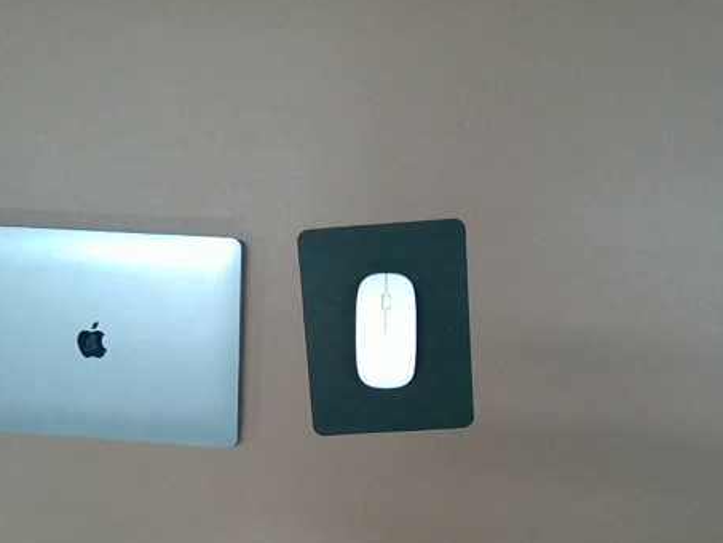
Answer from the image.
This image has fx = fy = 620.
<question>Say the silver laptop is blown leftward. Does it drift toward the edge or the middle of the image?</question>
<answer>The edge</answer>
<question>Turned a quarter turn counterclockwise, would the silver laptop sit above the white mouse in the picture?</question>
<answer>No</answer>
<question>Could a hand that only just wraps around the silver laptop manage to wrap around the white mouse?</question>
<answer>Yes</answer>
